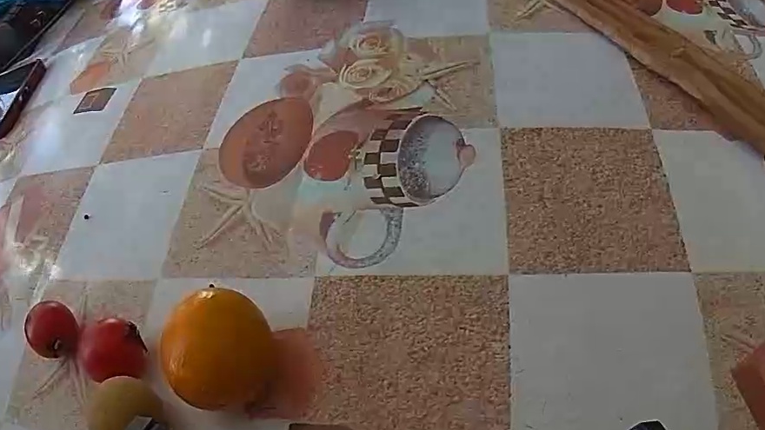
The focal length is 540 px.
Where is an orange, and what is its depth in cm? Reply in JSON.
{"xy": [216, 340], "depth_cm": 13.9}
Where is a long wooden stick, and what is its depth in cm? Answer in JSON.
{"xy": [738, 104], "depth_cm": 17.4}
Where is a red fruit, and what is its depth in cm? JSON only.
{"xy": [52, 332], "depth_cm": 16.6}
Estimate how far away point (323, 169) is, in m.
0.20
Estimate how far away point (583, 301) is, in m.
0.16
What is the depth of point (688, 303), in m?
0.15
